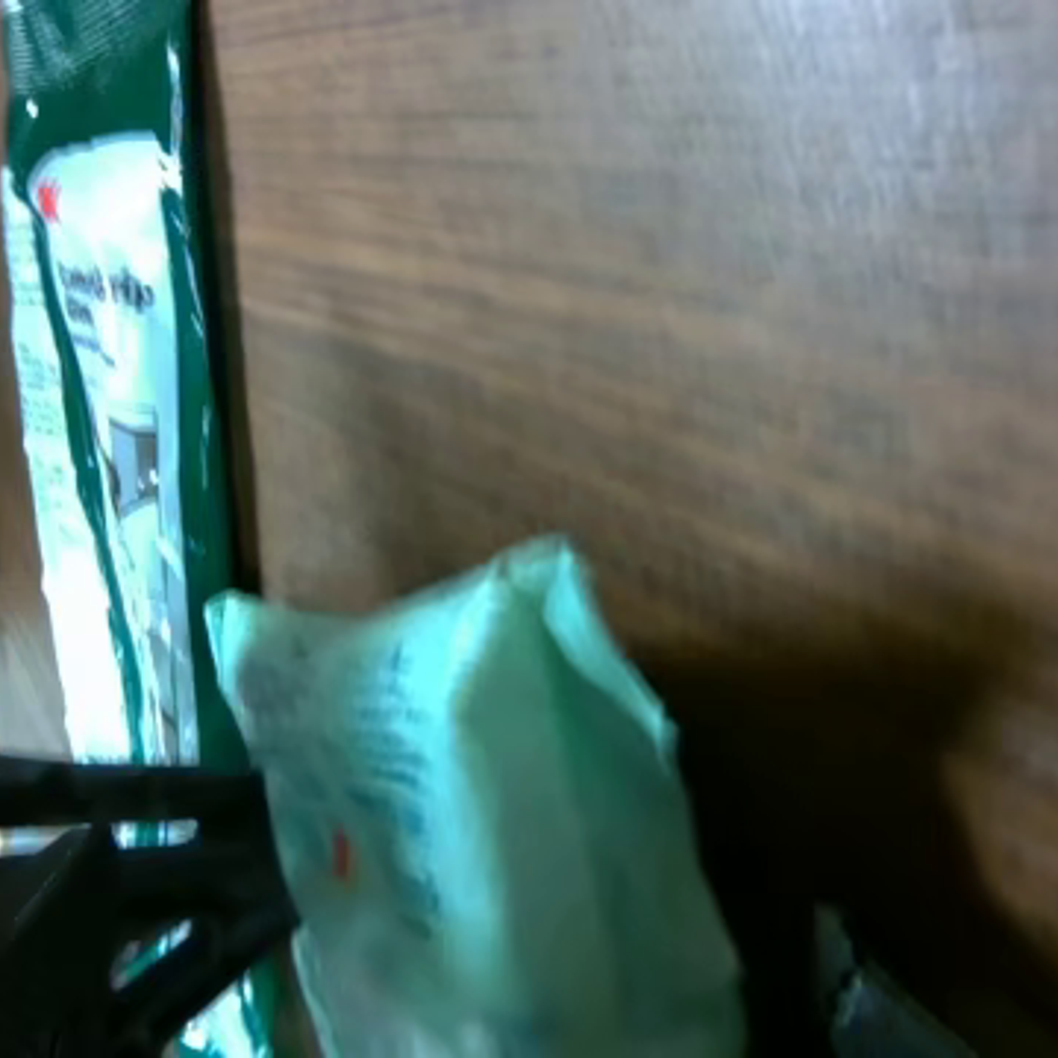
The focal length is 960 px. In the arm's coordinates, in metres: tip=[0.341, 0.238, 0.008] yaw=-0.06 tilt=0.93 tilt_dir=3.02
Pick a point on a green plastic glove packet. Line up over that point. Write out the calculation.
Green plastic glove packet: pixel (459, 733)
Where the gripper would land: (426, 876)
Error right in the picture ≈ 0.004 m
Error up in the picture ≈ 0.019 m
Picture right, in the arm's axes = (cos(yaw), sin(yaw)) = (cos(-0.06), sin(-0.06)) = (0.998, -0.060)
Picture up, in the arm's axes = (-sin(yaw), cos(yaw)) = (0.060, 0.998)
Move = error right × picture right + error up × picture up = 0.004 × (0.998, -0.060) + 0.019 × (0.060, 0.998) = (0.005, 0.019) m
Target = tip + move = (0.341, 0.238) + (0.005, 0.019) = (0.346, 0.257) m
Distance to move = √(0.005² + 0.019²) = 0.01965 m
Lined up to begin with (within 0.02 m)? 0.01965 < 0.02, so yes
